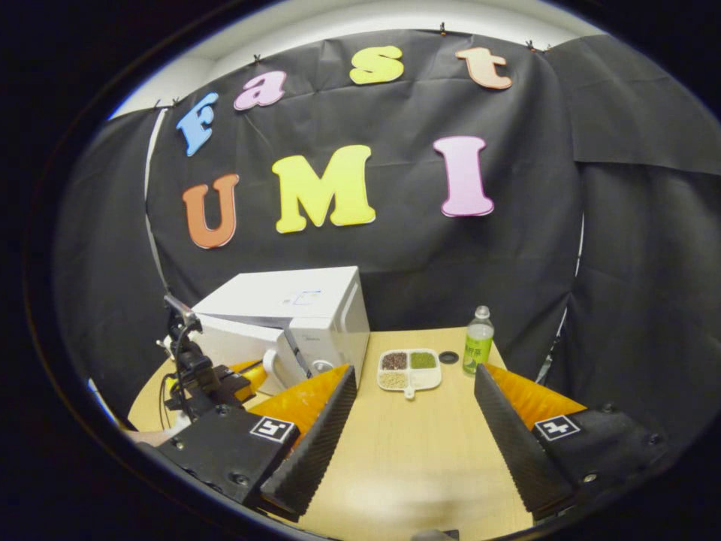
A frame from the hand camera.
Find the distance between the microwave at <299, 308> and the bottle at <478, 342>. (Unit: cm) Digits only. -> 38
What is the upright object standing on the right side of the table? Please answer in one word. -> Bottle
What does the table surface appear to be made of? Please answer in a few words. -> Light-coloured wood
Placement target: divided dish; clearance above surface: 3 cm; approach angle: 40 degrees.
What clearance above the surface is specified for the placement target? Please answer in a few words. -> 3 cm
Find the depth of the tray at <410, 368>. (Unit: cm) Digits only. -> 55
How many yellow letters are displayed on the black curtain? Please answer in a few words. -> Two yellow letters
Which is closest to the camera between the small black cap at <449, 357> and the microwave at <299, 308>? -> microwave
The bottle at <478, 342>: more than 20 centimeters from the lens or not? -> yep
